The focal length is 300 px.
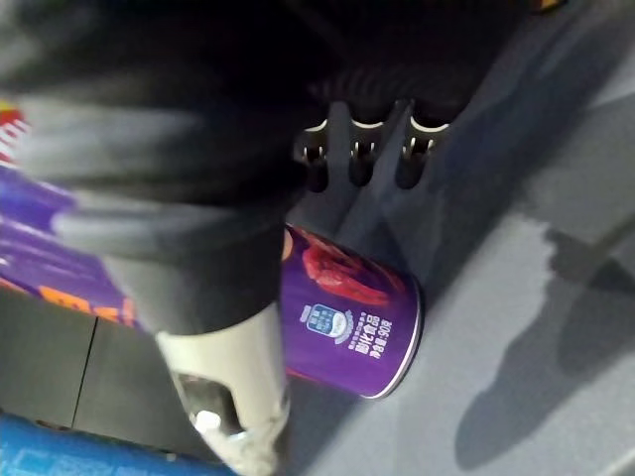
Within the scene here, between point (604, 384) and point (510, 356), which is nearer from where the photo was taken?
point (604, 384)

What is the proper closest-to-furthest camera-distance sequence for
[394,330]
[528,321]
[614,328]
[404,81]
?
[404,81], [614,328], [528,321], [394,330]

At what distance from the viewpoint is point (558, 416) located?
10.2cm

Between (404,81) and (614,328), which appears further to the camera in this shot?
(614,328)

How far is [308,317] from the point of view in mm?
143

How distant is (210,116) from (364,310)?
12.5cm

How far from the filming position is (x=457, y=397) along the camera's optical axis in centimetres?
13.9

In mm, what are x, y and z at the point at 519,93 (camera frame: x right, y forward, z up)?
(118, 168, 87)

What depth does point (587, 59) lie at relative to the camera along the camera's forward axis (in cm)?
13.5

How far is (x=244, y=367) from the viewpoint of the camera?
0.078 m

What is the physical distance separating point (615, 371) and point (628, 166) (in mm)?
72

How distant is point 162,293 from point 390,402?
14.9 cm

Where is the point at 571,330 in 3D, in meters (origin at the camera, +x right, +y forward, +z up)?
(0.094, 0.106, -0.029)

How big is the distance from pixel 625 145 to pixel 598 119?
20 millimetres

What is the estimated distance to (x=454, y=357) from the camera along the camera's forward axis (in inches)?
5.74

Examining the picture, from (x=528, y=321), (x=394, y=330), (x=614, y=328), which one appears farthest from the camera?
(x=394, y=330)

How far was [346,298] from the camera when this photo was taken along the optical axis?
5.88 inches

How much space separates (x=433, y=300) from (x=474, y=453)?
0.229 feet

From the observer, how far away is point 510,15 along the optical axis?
0.063m

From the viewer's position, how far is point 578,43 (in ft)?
0.471

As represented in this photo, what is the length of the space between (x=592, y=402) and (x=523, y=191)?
0.092m

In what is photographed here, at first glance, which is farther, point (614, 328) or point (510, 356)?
point (510, 356)

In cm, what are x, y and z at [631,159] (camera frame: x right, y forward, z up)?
(11.4, 10.4, 3.2)
